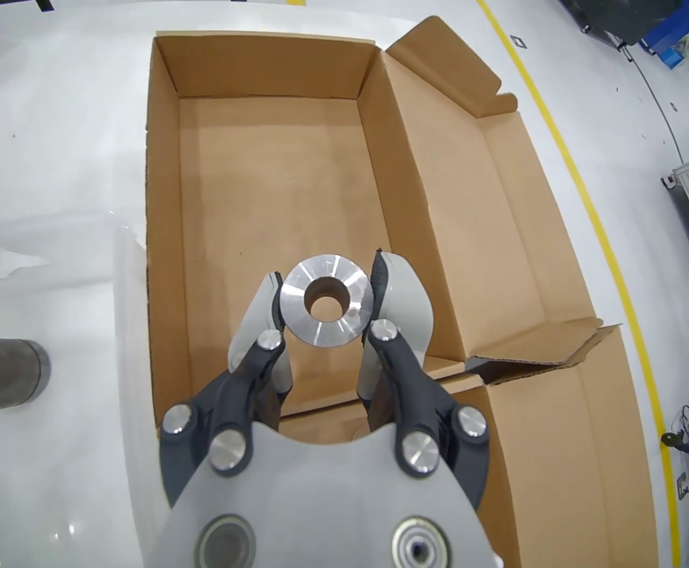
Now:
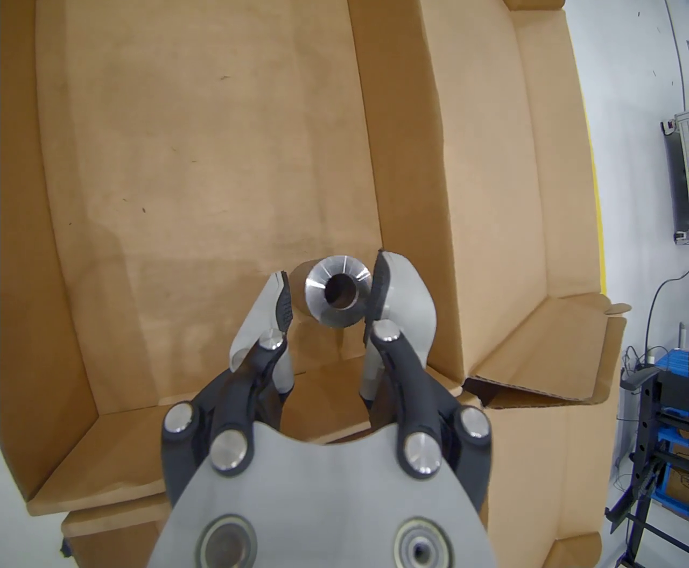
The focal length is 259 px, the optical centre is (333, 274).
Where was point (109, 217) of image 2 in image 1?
[218, 258]
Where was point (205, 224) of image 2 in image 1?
[277, 262]
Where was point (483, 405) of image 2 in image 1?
[485, 383]
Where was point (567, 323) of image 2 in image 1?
[559, 333]
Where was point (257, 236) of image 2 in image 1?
hidden
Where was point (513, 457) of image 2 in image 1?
[529, 448]
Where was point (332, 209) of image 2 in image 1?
[360, 253]
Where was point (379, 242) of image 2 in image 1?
hidden
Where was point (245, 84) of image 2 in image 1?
[304, 180]
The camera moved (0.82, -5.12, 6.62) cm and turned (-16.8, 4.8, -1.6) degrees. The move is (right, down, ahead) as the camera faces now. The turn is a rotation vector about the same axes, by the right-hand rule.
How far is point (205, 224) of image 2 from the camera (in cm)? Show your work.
In image 1: (277, 262)
Lens distortion: small
With the camera's turn undone = (277, 262) rotated by (16.8, -4.8, 1.6) degrees = (251, 179)
Disparity in x = 251 - 205 = 46 px
Pixels from centre = 251 - 333 = -82 px
Depth = (focal length * move right - pixels from centre * move ahead) / disparity = (259 * 0.82 - (-82) * 6.62) / 46 = (212.38 - (-542.84)) / 46 = 755.22 / 46 = 16.4 cm
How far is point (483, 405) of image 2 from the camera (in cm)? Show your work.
In image 1: (485, 383)
Lens distortion: too large to triangulate
Depth ≈ 14.7 cm
